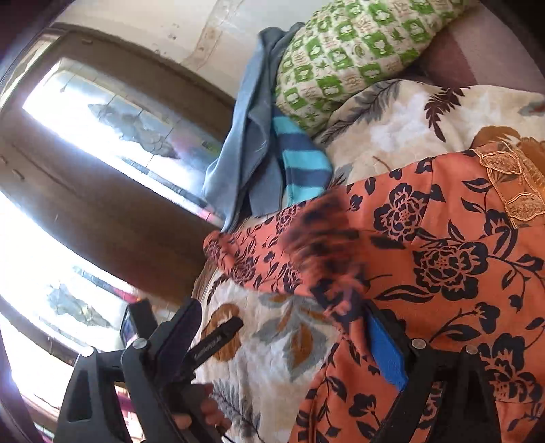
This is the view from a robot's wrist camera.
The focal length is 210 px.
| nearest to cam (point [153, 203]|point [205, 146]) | Point [153, 203]. |
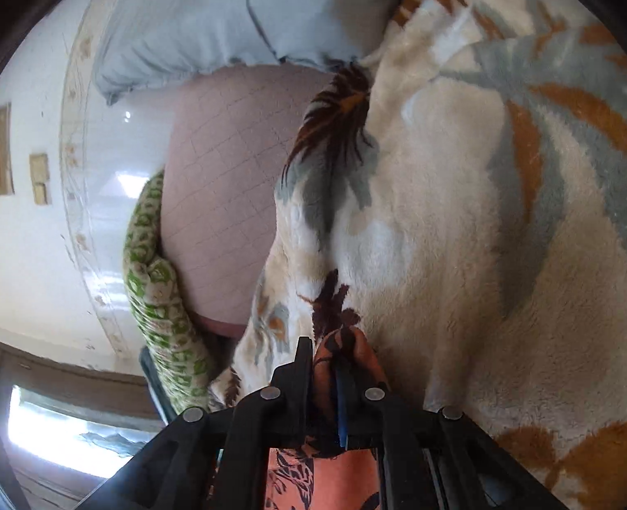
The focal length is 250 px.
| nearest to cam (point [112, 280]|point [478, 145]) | Point [478, 145]. |
